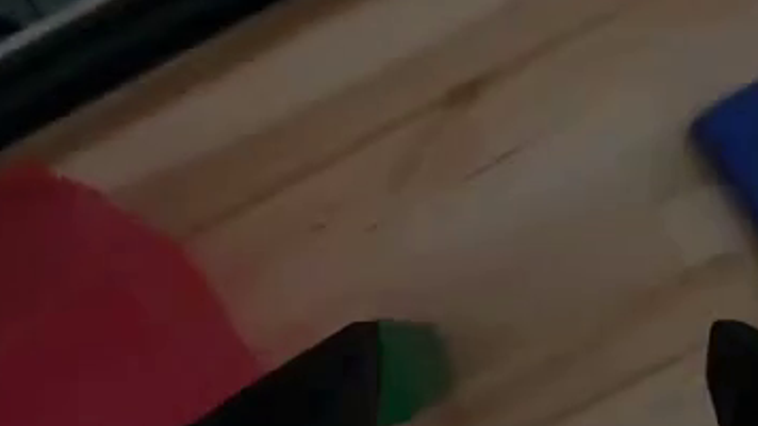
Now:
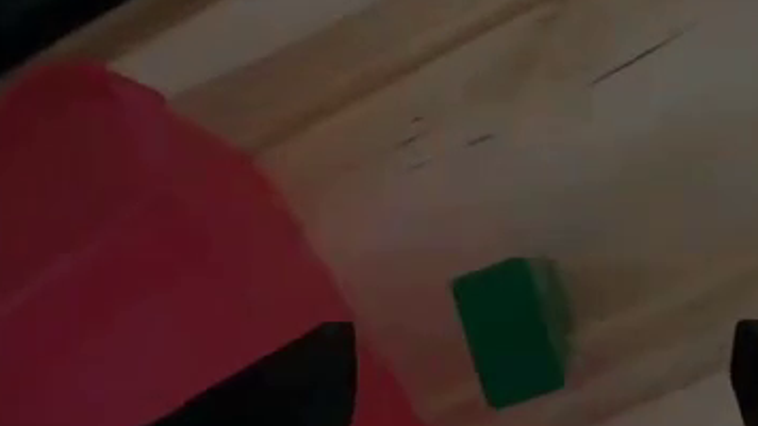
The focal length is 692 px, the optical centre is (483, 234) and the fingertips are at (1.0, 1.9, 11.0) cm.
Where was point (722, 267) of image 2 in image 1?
[574, 327]
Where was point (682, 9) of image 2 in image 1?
[537, 120]
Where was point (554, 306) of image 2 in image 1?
[434, 365]
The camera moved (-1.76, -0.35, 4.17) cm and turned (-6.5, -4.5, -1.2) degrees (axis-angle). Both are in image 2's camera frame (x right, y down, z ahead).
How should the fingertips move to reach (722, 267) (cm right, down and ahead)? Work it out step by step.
Match in image 1: (574, 327)
Lens distortion: small
Corrected for the turn = (574, 327) rotated by (6.5, 4.5, 1.2) degrees = (628, 251)
Shift in x = 628 - 722 = -94 px
Pixels from centre = 628 - 483 = 145 px
Depth = (focal length × move right - pixels from centre × move ahead) / shift = (692 × (-1.76) - 145 × 4.17) / (-94) = (-1217.92 - 604.65) / (-94) = -1822.57 / (-94) = 19.4 cm
Right of the camera = (x - centre x) × depth / focal length = (722 - 483) × 19.4 / 692 = 6.7 cm
Down from the camera = (y - centre y) × depth / focal length = (267 - 234) × 19.4 / 692 = 0.9 cm
Offset = (right, down, depth) - fingertips = (6.7, 0.9, 19.4) - (1.0, 1.9, 11.0) = (5.7, -1.0, 8.4) cm
Between the fingers? no
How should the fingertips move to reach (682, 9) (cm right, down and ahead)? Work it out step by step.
Match in image 1: (537, 120)
Lens distortion: small
Corrected for the turn = (537, 120) rotated by (6.5, 4.5, 1.2) degrees = (598, 38)
Shift in x = 598 - 682 = -84 px
Pixels from centre = 598 - 483 = 115 px
Depth = (focal length × move right - pixels from centre × move ahead) / shift = (692 × (-1.76) - 115 × 4.17) / (-84) = (-1217.92 - 479.55) / (-84) = -1697.47 / (-84) = 20.2 cm
Right of the camera = (x - centre x) × depth / focal length = (682 - 483) × 20.2 / 692 = 5.8 cm
Down from the camera = (y - centre y) × depth / focal length = (9 - 234) × 20.2 / 692 = -6.6 cm
Offset = (right, down, depth) - fingertips = (5.8, -6.6, 20.2) - (1.0, 1.9, 11.0) = (4.8, -8.5, 9.2) cm
Between the fingers? no
